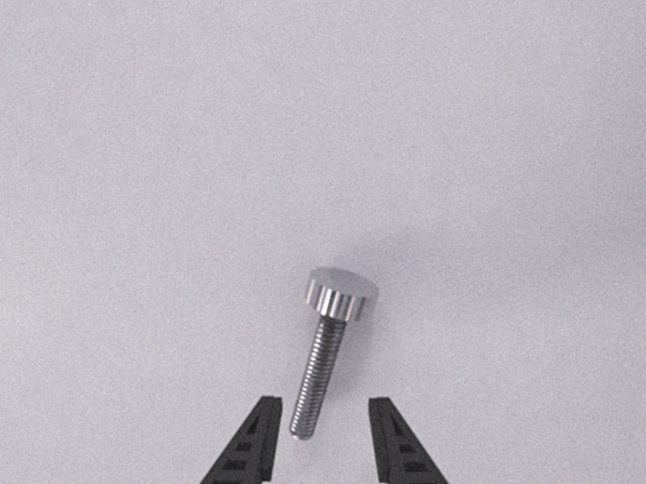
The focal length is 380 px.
Operator: Which one is more distant from the lens: the spot at pixel 516,368 or the bolt @ 339,303?
a) the bolt @ 339,303
b) the spot at pixel 516,368
Robot: b
Operator: Depth estimate for the spot at pixel 624,266, please.
a) 6.0 cm
b) 11.3 cm
Robot: b
Operator: Estimate the true distance between the spot at pixel 516,368 and the bolt @ 339,303.
a) 1.6 cm
b) 3.3 cm
c) 6.9 cm
d) 14.4 cm
Robot: c
